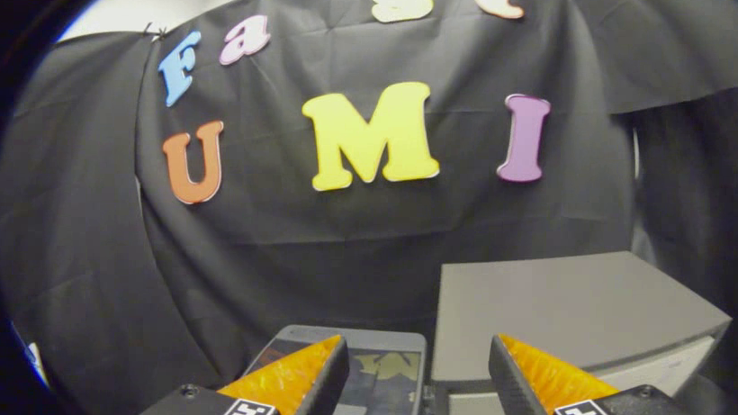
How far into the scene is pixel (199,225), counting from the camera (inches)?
35.9
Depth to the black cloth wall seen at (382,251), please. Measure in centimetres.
79.1
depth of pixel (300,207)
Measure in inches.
32.5
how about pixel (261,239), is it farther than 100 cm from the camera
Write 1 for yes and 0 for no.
0
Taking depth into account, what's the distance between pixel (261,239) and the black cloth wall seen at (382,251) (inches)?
15.1
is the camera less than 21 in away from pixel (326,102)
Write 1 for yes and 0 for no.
0
